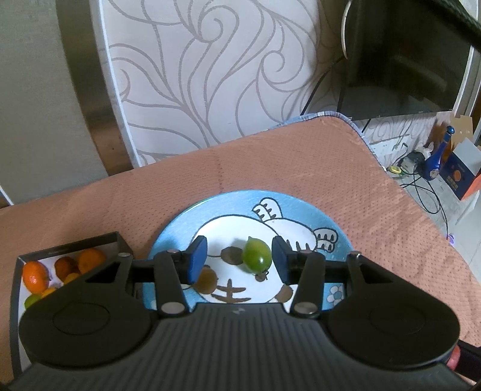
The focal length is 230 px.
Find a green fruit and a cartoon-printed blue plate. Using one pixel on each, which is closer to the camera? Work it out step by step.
Green fruit: pixel (256, 254), depth ~ 20.7 cm
Cartoon-printed blue plate: pixel (229, 217), depth ~ 25.8 cm
Depths: 20.7 < 25.8
Answer: green fruit
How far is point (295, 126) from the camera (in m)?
0.442
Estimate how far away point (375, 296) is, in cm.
5.9
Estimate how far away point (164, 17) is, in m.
0.281
